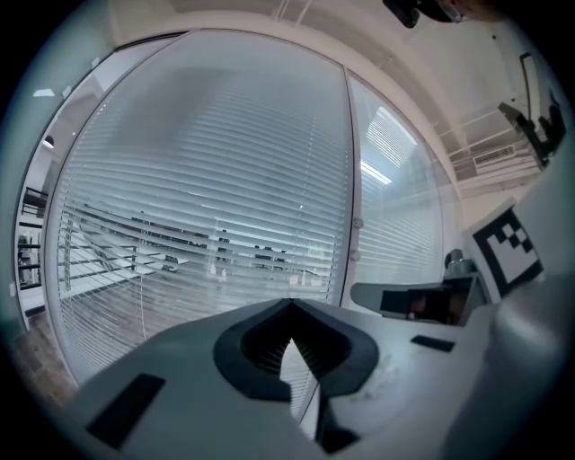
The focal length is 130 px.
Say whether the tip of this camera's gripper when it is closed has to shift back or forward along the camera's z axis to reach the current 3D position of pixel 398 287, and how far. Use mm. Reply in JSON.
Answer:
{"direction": "back", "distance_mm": 20}

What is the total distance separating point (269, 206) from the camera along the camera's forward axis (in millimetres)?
341

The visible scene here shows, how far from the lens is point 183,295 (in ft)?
0.83

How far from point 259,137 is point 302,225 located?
0.949 feet

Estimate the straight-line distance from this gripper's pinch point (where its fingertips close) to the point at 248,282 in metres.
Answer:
0.24

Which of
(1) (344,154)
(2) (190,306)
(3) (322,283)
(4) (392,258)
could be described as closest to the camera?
(2) (190,306)

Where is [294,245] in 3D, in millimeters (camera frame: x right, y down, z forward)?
(12, 40, 355)

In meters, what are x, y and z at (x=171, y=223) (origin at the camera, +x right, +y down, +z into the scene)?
(-0.277, -0.017, 0.257)

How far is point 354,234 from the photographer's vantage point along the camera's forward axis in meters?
0.41

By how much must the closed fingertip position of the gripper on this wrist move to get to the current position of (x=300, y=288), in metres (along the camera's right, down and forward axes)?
(0.021, 0.105, 0.240)

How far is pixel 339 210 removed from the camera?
41.2cm

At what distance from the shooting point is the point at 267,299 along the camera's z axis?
12.58 inches

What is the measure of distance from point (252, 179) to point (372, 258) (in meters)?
0.48

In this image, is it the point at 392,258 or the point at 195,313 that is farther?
the point at 392,258

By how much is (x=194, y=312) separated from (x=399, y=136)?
1375mm

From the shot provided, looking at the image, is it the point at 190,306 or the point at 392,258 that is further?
the point at 392,258

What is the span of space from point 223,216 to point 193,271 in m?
0.15

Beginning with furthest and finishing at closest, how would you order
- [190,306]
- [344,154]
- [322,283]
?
[344,154]
[322,283]
[190,306]

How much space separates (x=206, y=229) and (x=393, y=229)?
2.248 feet

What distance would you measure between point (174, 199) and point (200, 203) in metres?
0.07

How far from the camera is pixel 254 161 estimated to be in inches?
13.21

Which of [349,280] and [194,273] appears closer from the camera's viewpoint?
[194,273]

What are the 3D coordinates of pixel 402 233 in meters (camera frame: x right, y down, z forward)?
(0.535, 0.012, 0.538)

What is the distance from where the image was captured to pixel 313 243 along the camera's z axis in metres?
0.37

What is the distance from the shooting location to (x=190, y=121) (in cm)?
27.8

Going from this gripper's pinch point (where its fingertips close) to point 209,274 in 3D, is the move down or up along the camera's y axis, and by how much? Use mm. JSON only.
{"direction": "down", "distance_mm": 49}

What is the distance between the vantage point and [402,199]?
0.56 metres
